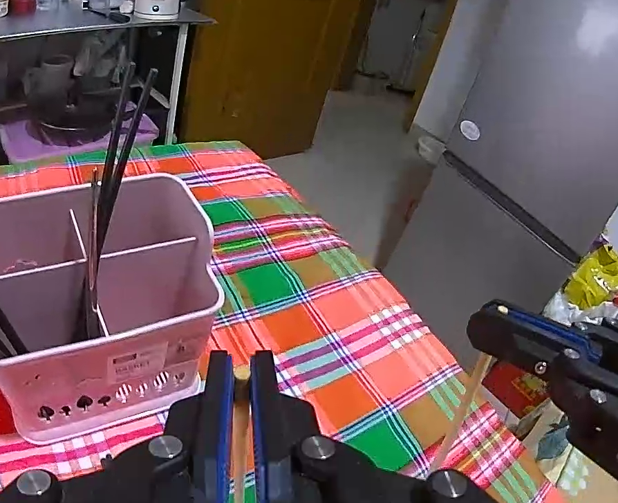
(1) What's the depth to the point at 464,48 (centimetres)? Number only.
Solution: 256
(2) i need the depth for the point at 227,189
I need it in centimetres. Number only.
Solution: 53
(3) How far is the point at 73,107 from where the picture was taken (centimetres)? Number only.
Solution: 120
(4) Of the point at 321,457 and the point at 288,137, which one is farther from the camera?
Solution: point at 288,137
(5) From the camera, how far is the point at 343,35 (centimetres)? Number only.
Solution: 192
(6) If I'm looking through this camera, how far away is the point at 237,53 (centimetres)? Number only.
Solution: 154
